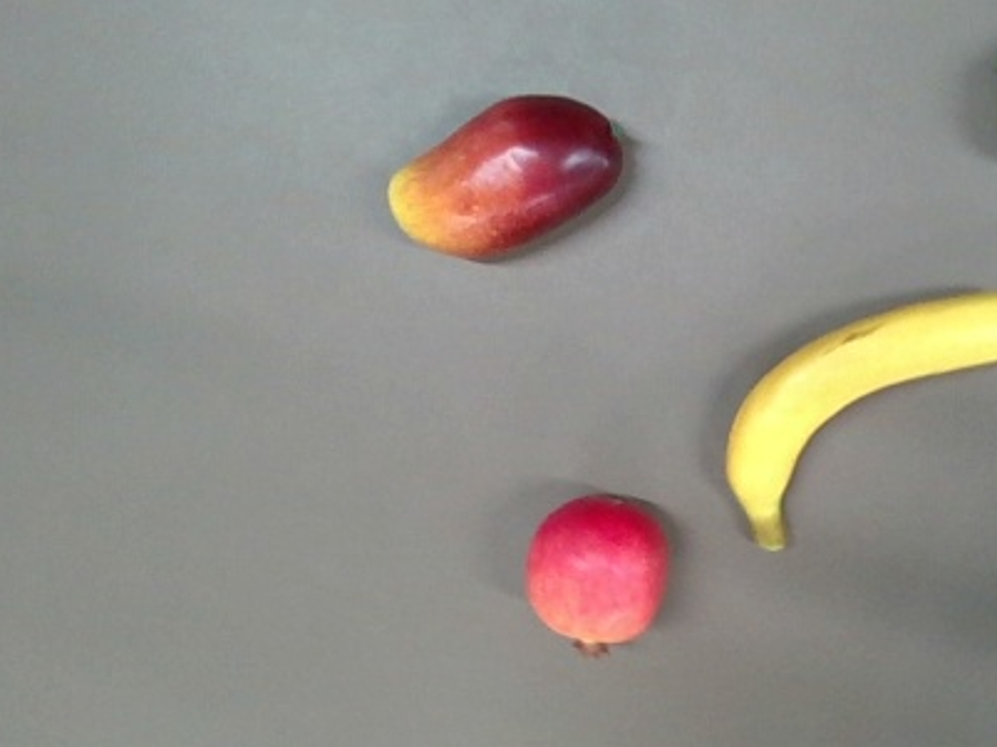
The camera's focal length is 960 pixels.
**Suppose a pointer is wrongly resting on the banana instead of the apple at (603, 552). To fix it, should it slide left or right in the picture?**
left

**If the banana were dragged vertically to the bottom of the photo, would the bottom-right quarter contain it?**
yes

